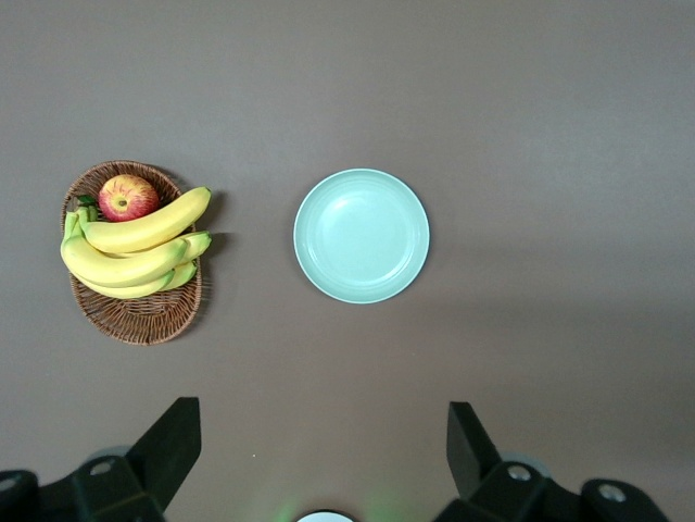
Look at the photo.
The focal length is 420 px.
1. check: width of the pale mint plate at <361, 223> < 8.4 centimetres?
No.
2. Estimate how far from the lens the brown wicker basket at <153, 320> is. Report lengths in centimeters. Digits only.
66.9
